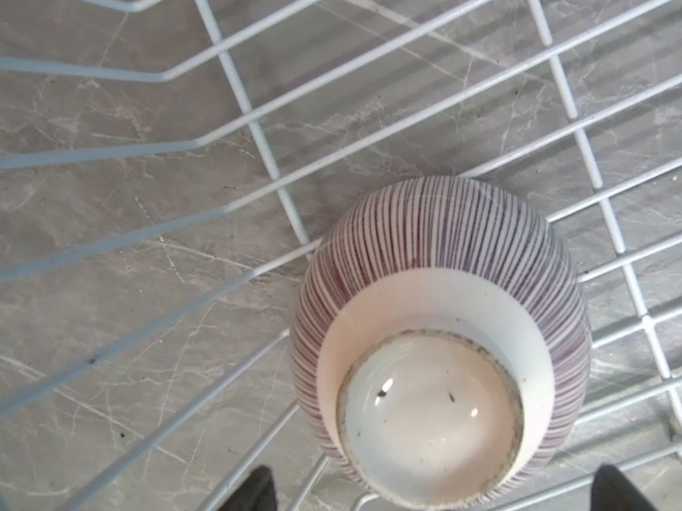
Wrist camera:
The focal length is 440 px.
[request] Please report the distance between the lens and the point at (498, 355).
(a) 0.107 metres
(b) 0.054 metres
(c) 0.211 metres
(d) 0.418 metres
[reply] a
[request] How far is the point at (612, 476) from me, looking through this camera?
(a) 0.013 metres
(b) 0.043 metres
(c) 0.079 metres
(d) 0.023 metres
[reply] c
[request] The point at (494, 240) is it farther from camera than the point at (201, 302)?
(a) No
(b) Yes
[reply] a
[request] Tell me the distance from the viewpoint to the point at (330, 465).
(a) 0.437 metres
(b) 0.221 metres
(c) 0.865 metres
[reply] b
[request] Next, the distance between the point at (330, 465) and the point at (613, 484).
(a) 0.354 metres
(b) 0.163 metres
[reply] b
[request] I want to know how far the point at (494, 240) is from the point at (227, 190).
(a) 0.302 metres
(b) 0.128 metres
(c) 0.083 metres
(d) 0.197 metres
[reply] b
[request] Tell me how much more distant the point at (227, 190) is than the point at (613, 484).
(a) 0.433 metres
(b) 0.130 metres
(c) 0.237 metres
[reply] b
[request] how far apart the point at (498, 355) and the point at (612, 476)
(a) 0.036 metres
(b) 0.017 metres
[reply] a
